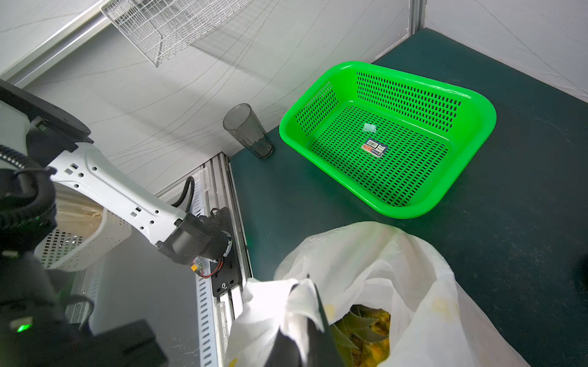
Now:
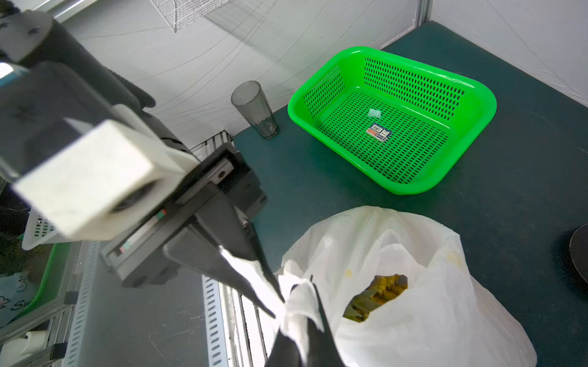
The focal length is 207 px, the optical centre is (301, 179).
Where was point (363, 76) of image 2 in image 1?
[356, 90]
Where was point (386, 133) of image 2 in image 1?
[382, 148]
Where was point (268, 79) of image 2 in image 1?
[261, 100]
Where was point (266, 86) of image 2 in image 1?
[259, 107]
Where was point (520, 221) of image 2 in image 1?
[533, 242]
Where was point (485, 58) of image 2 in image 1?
[484, 63]
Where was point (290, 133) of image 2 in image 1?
[286, 152]
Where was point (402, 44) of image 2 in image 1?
[396, 54]
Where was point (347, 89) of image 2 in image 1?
[341, 104]
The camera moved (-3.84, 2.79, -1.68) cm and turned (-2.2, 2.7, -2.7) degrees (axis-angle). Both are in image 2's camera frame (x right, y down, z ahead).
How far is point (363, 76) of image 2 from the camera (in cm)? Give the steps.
Same point in image 1: (356, 90)
Lens distortion: small, but non-square pixels can throw off triangulation
Estimated depth ≈ 58.6 cm
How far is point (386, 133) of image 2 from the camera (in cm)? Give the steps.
Same point in image 1: (382, 148)
Lens distortion: small
Without the rotation = (382, 148) rotated by (2.2, -2.7, 2.7) degrees = (373, 144)
Shift in x = 373 − 386 = -13 px
Pixels from centre = 373 − 301 = 72 px
Depth = (focal length × move right − pixels from centre × move ahead) ÷ shift = (207 × (-3.84) − 72 × (-1.68)) ÷ (-13) = (-794.88 − (-120.96)) ÷ (-13) = -673.92 ÷ (-13) = 51.8 cm
